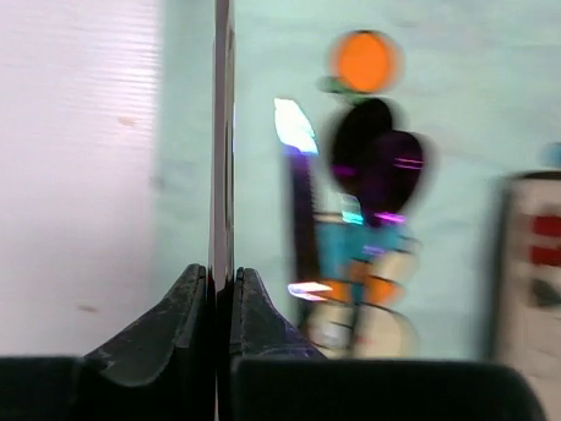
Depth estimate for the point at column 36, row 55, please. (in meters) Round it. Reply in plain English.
0.24 m or so.
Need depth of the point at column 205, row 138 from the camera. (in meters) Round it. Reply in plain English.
Depth: 0.25 m.
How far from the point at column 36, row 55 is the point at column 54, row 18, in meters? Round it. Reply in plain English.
Around 0.02 m, point to point.
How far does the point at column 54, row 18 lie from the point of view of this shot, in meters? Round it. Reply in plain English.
Approximately 0.24 m.
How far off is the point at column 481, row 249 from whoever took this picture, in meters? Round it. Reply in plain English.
It's roughly 0.28 m from the lens.
